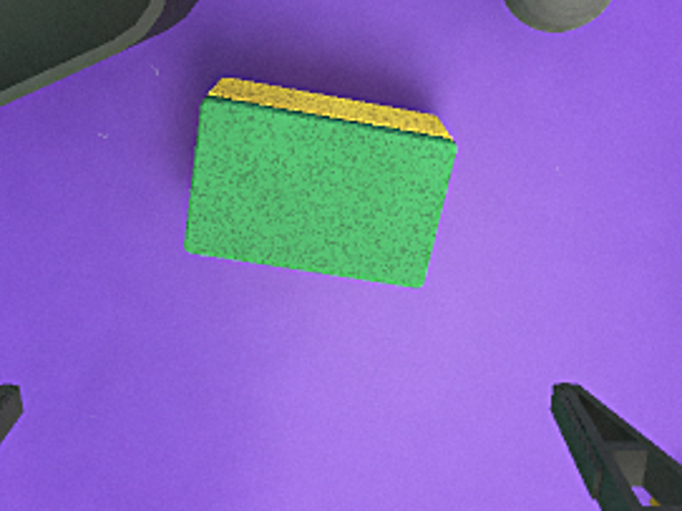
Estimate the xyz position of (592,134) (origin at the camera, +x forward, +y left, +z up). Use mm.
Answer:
(263, -100, 48)

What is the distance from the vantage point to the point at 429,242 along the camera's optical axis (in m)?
0.237

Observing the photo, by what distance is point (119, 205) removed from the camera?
0.273 meters

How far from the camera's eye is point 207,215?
0.231 metres

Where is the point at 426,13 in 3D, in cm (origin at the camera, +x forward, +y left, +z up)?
(24.2, -3.2, 9.0)

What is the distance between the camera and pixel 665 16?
0.244 metres

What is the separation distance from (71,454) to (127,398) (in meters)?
0.041

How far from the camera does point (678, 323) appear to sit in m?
0.300

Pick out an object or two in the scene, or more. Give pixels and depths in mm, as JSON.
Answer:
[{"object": "sponge", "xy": [318, 182], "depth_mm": 227}]

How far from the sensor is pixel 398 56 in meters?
0.249

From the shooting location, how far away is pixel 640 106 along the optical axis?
0.258 metres

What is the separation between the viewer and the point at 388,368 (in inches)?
12.09
